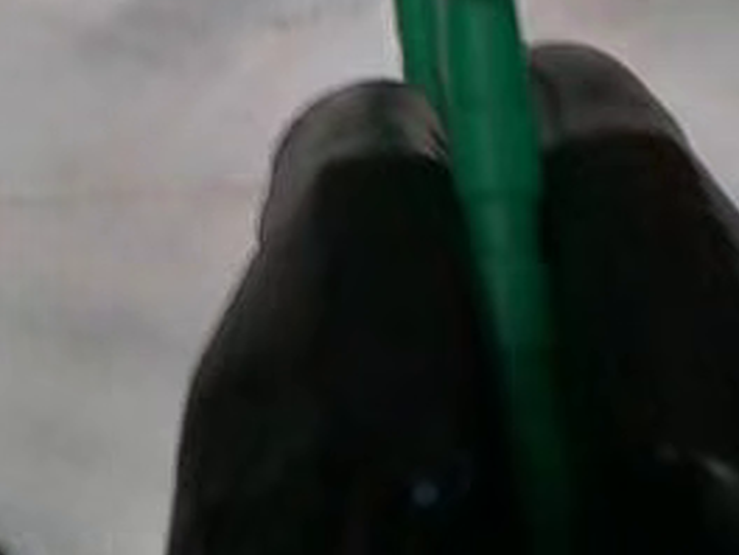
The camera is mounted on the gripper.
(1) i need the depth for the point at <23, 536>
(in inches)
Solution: 26.5in
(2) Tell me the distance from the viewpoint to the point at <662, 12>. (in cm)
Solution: 66.3cm
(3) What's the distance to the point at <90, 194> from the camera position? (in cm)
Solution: 66.9cm
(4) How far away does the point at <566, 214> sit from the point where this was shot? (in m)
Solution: 0.071m
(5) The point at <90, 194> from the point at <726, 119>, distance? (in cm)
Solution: 37.7cm
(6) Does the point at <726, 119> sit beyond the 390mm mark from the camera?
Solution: yes
